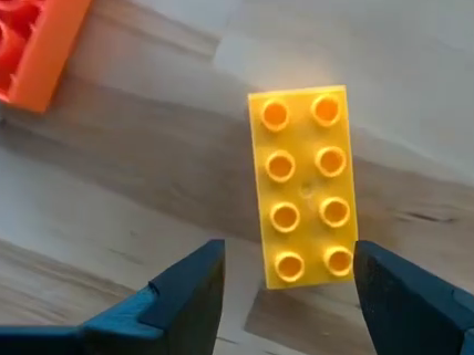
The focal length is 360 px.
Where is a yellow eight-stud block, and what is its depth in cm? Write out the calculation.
Location: (304, 186)
Edges: (296, 88), (315, 285)
Apparent size = sqrt((315 - 296)**2 + (285 - 88)**2) = 198 px
Physical size ~ 6.4 cm
Distance = focal length * physical size / apparent size = 360 * 6.4 / 198 = 11.6 cm
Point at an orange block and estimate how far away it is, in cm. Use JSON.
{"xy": [0, 39], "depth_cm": 11.2}
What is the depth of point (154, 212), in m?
0.136
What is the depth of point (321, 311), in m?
0.141
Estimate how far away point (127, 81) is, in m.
0.132
